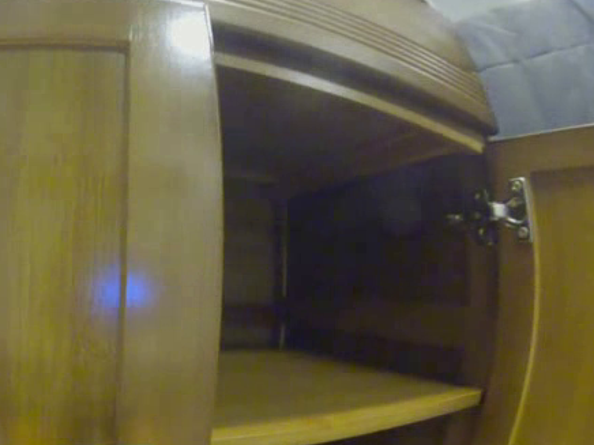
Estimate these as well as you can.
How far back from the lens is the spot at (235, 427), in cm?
I'd estimate 23.8 centimetres.

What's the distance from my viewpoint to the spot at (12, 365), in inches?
That's 4.7 inches.

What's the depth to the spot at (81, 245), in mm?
Somewhere near 139 millimetres.

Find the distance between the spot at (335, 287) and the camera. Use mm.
About 557 millimetres.

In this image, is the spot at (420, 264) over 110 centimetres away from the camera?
no

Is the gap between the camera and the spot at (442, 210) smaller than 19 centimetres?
no

